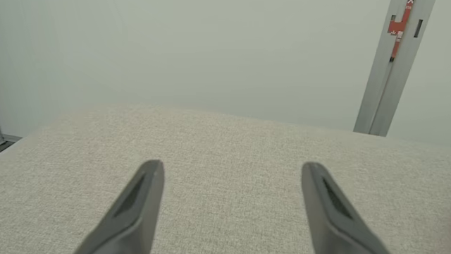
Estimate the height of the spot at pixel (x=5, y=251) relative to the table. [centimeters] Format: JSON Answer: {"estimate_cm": 0}
